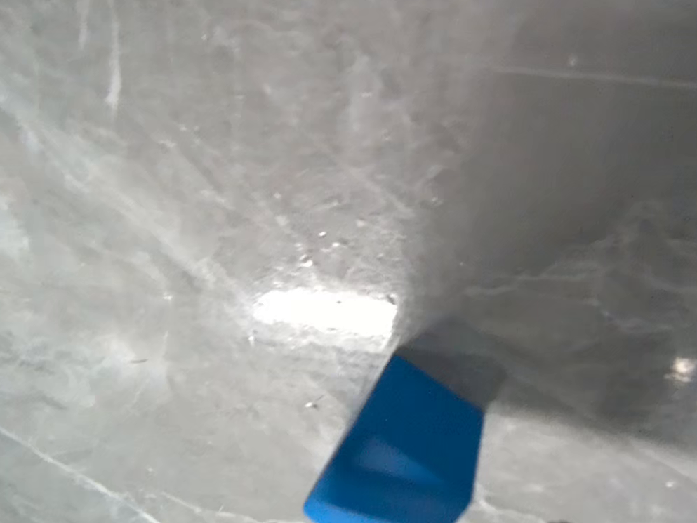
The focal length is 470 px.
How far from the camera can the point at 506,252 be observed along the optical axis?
0.107m

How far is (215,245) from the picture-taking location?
0.431 ft

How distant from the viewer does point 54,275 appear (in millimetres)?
153

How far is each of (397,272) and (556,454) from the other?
0.061 m

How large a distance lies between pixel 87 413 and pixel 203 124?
0.346ft

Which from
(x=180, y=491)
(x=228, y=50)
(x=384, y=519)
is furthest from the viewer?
(x=180, y=491)

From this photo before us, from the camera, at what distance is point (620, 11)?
8.8 centimetres

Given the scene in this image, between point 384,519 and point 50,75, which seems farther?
point 50,75

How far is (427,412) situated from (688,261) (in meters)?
0.065

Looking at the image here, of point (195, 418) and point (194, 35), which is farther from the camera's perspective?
point (195, 418)

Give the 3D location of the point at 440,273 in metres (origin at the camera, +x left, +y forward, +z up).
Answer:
(-0.023, 0.113, -0.003)

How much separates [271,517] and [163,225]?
0.305 feet

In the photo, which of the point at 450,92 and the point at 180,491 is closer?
the point at 450,92

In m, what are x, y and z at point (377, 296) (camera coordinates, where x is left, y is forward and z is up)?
(-0.008, 0.120, -0.009)

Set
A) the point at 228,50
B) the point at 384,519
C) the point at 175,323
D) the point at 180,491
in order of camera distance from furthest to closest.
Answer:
1. the point at 180,491
2. the point at 175,323
3. the point at 228,50
4. the point at 384,519

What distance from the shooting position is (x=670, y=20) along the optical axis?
8.6 centimetres

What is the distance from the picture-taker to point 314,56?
0.109 metres

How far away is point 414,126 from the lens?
106 millimetres

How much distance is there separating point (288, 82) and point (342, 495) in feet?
0.281

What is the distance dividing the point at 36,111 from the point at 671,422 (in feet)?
0.588

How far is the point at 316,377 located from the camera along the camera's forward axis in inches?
5.24

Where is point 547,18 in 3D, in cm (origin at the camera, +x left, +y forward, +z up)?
(-3.9, 9.2, 4.4)

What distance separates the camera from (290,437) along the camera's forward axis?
5.58 inches
